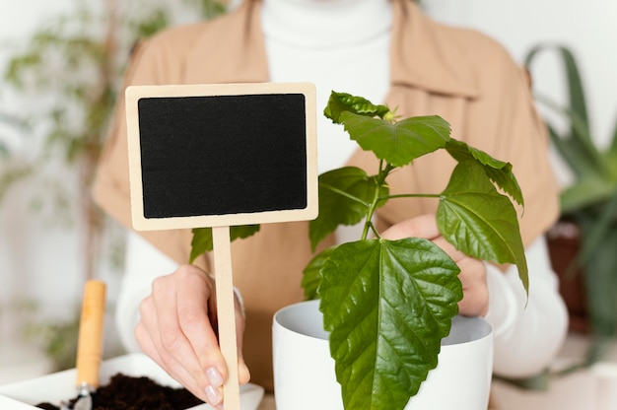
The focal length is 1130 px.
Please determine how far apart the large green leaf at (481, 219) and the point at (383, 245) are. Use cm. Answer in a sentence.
The distance from the large green leaf at (481, 219) to the point at (383, 245) is 9.3 centimeters.

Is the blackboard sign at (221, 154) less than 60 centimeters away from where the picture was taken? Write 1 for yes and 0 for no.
0

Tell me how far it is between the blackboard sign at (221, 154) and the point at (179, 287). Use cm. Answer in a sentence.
A straight line from the blackboard sign at (221, 154) to the point at (179, 287) would be 15.4 centimeters long.

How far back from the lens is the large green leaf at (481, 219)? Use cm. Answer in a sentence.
The distance between the lens and the large green leaf at (481, 219) is 92.5 centimeters.

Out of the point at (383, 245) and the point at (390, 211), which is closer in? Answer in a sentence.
Depth-wise, of the point at (383, 245) and the point at (390, 211), the nearer is the point at (383, 245).

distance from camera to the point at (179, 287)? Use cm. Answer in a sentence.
Measured from the camera, the point at (179, 287) is 99.8 centimeters away.

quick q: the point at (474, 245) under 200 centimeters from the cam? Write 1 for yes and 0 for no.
1

